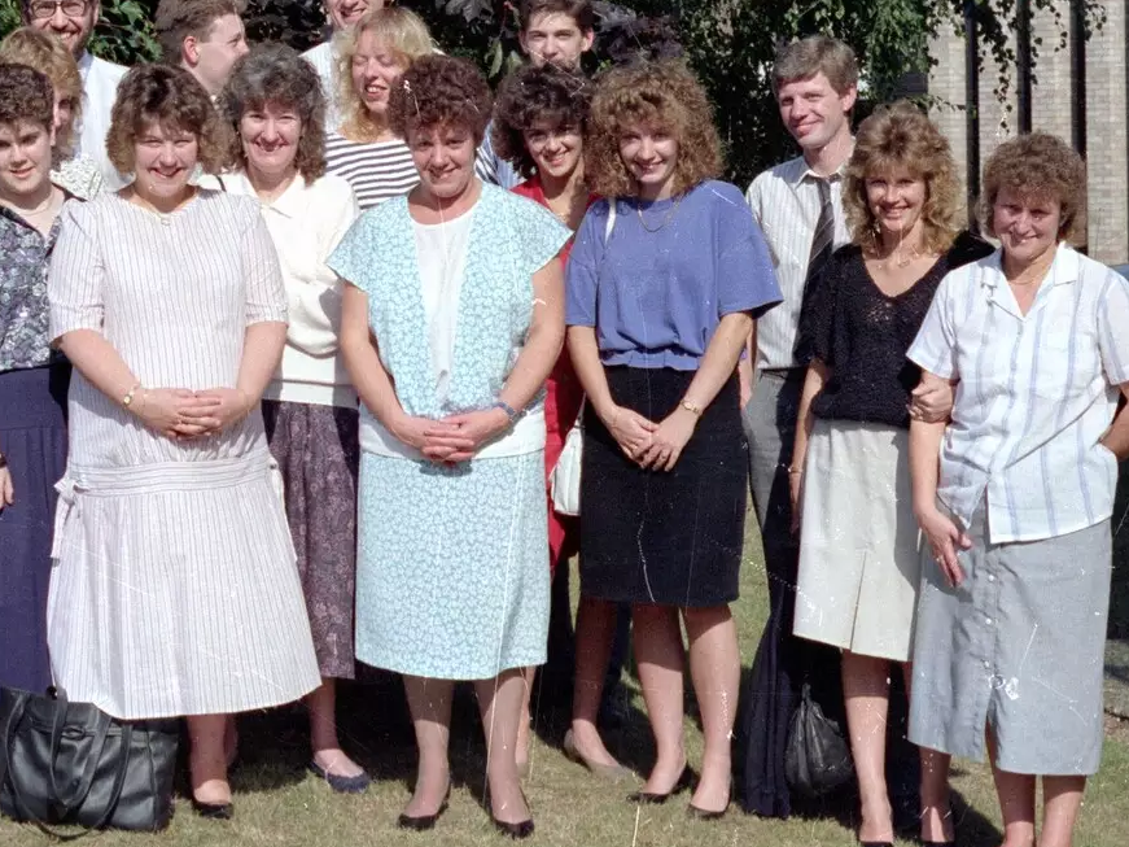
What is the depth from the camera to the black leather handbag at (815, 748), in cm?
557.0
